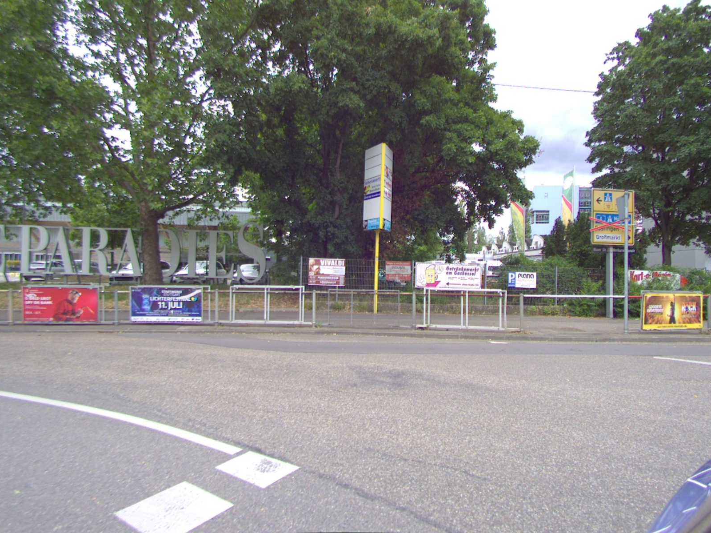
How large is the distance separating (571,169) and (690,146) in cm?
1329

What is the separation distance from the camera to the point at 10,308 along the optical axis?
1334 centimetres

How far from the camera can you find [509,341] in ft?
31.8

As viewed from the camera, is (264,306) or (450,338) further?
(264,306)

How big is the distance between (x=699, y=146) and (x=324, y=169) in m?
12.3

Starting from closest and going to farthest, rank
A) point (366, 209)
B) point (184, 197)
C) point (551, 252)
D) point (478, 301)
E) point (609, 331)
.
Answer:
point (609, 331) < point (366, 209) < point (478, 301) < point (551, 252) < point (184, 197)

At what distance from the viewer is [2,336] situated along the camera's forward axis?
32.1 ft

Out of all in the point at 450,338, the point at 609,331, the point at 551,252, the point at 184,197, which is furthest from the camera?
the point at 184,197

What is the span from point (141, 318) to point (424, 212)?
989cm

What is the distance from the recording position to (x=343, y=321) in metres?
12.1

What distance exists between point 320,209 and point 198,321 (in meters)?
5.73

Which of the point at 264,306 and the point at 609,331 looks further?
the point at 264,306

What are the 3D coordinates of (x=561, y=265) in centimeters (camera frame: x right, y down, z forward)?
(718, -5, 1559)

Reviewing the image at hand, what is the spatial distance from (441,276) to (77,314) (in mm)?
10641

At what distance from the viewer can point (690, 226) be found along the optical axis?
18365mm

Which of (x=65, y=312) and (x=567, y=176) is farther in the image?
(x=567, y=176)

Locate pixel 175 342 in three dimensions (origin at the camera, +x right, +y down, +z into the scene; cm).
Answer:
(-367, 148, 895)

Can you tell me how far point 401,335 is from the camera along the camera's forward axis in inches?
415

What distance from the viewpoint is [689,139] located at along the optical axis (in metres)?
14.9

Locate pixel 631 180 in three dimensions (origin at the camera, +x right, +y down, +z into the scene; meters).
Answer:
(10.44, -3.12, 16.87)

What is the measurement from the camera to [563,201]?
2780cm

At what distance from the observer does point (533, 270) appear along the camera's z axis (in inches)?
615

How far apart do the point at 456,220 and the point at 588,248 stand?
207 inches
